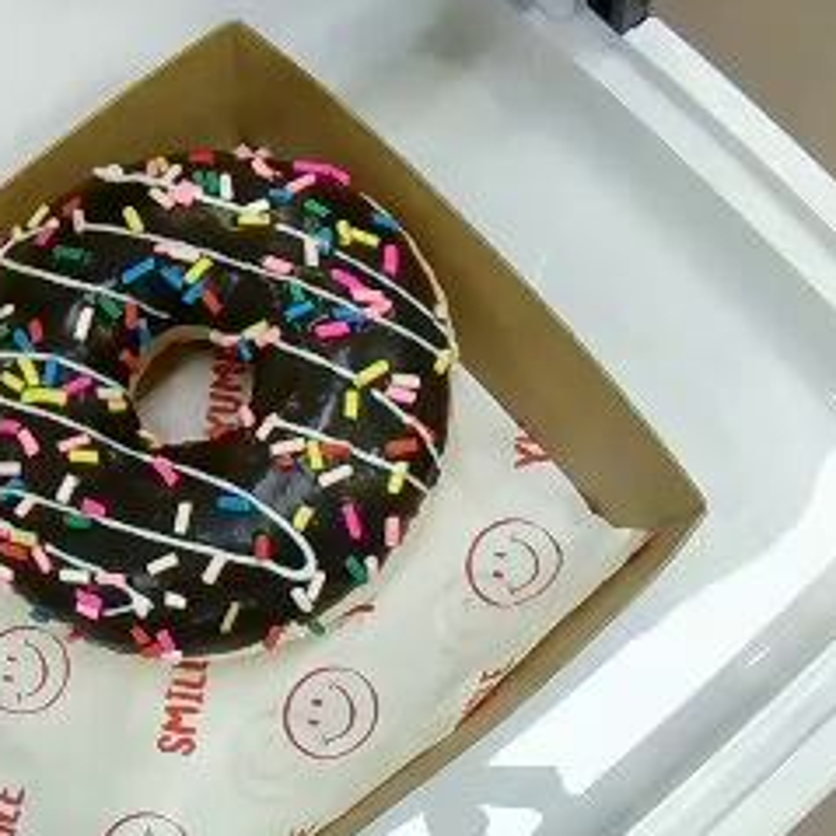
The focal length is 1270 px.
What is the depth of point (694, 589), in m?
0.221
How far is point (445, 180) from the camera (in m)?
0.241
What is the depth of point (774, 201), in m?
0.216
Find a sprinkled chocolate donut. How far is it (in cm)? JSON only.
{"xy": [204, 547], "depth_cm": 20.4}
